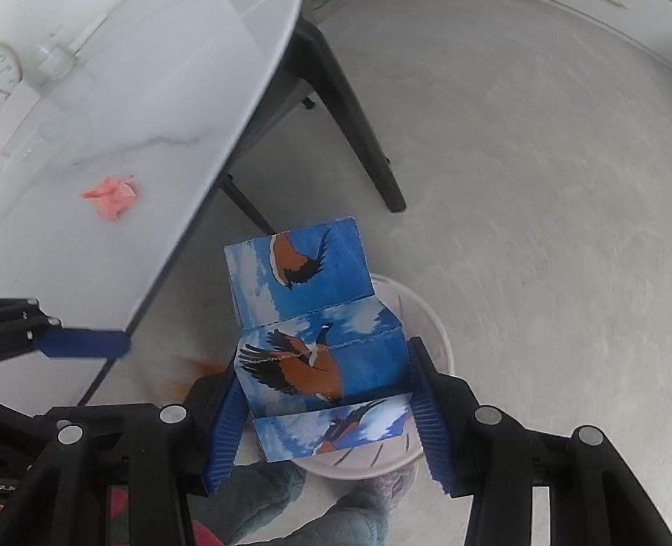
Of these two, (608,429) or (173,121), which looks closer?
(173,121)

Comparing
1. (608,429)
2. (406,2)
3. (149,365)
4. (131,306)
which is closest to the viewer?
(131,306)

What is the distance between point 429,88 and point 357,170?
1.360ft

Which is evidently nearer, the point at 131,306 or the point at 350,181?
the point at 131,306

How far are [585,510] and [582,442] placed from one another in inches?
0.82

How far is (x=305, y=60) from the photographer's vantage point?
48.9 centimetres

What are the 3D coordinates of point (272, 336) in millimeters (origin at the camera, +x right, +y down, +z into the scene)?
(-20, 20, 110)

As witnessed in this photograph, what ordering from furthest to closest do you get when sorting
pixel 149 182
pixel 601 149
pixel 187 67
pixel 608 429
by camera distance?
pixel 601 149, pixel 608 429, pixel 187 67, pixel 149 182

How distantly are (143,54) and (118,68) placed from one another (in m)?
0.060

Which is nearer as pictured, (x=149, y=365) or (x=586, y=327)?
(x=586, y=327)

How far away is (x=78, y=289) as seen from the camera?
27.0 cm

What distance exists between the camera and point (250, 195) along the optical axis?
115.0 cm

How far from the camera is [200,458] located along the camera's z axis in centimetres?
6.9

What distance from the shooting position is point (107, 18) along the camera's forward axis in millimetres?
639

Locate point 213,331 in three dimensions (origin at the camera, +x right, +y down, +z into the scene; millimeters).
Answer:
(-362, 177, 1013)

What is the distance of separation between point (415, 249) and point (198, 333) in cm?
67.9

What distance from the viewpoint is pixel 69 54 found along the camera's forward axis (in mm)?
526

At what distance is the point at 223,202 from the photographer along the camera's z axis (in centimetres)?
117.0

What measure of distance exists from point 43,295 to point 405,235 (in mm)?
836

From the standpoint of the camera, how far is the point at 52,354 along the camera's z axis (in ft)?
0.498

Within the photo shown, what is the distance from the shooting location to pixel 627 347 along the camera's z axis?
673 mm

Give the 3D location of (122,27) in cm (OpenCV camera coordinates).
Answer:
(-44.5, -50.9, 52.0)

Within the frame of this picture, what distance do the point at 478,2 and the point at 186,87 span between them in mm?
1568
